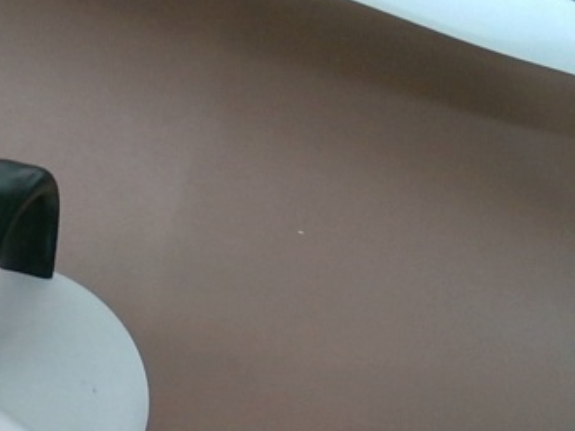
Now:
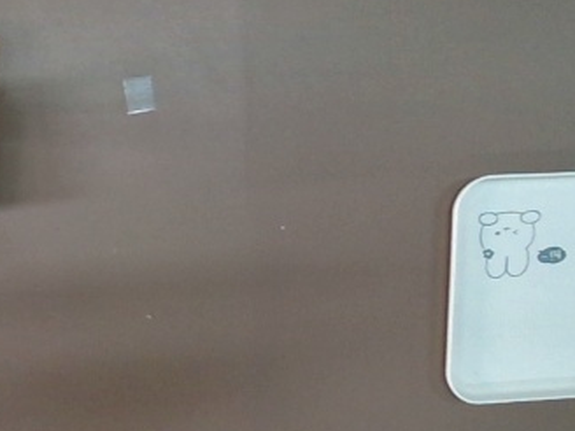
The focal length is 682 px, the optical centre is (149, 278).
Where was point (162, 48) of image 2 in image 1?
[80, 242]
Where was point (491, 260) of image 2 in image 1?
out of view
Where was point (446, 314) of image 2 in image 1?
out of view
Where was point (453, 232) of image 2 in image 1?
out of view
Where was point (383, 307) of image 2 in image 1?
out of view
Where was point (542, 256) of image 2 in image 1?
out of view
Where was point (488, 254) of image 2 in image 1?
out of view
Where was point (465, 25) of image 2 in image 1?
[385, 298]
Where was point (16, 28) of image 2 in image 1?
out of view
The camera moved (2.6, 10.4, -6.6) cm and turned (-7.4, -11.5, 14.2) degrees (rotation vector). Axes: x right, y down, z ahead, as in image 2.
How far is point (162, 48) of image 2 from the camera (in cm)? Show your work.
Match in image 1: (80, 242)
Lens distortion: small
Without the rotation = (80, 242) rotated by (7.4, 11.5, -14.2) degrees = (198, 155)
Disparity in y = 155 - 48 = 107 px
Pixels from centre = 155 - 278 = -123 px
Depth = (focal length * move down - pixels from centre * move ahead) / disparity = (682 * 10.4 - (-123) * (-6.6)) / 107 = (7092.8 - 811.8) / 107 = 6281 / 107 = 58.7 cm
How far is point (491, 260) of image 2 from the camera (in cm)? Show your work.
Match in image 1: out of view, so can't triangulate
Depth by eye: about 63.2 cm
